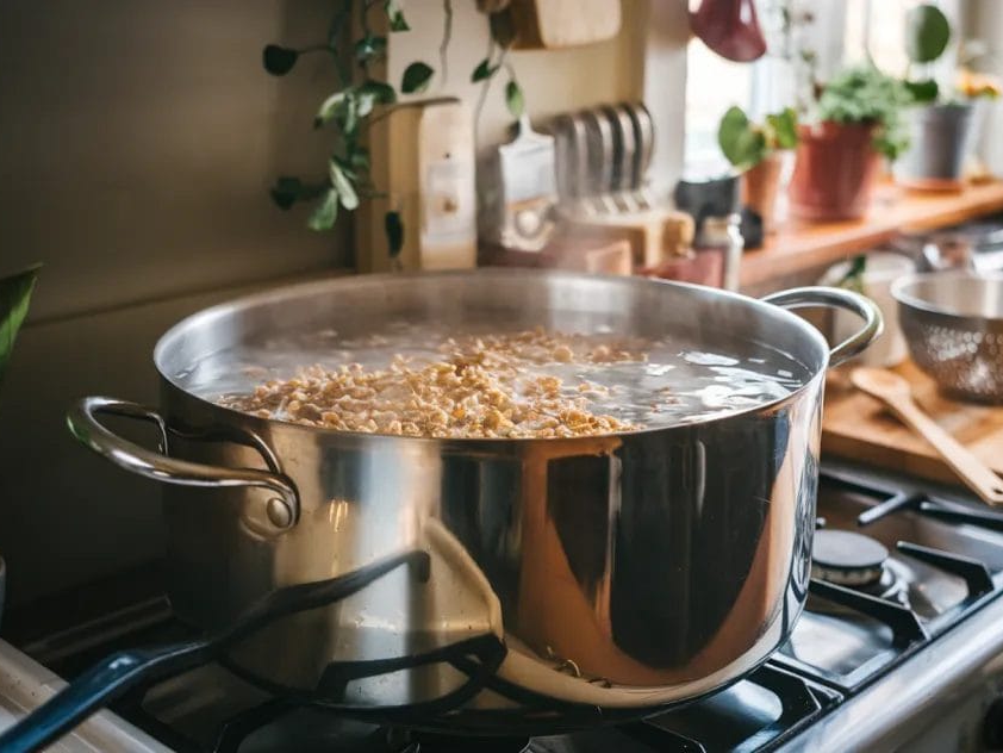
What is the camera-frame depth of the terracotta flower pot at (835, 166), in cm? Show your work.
Edges: (830, 121), (830, 223)
Real size parallel to the image plane ≈ 17.5 cm
Apparent size = 223 − 121 = 102 px
Focal length ≈ 1320 px
Distance from the camera = focal length × real size / apparent size = 1320 × 17.5 / 102 = 226.5 cm
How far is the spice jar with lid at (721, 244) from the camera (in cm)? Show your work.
Edges: (734, 214), (734, 291)
Real size parallel to the image plane ≈ 10.4 cm
Apparent size = 291 − 214 = 77 px
Distance from the camera = focal length × real size / apparent size = 1320 × 10.4 / 77 = 178.3 cm
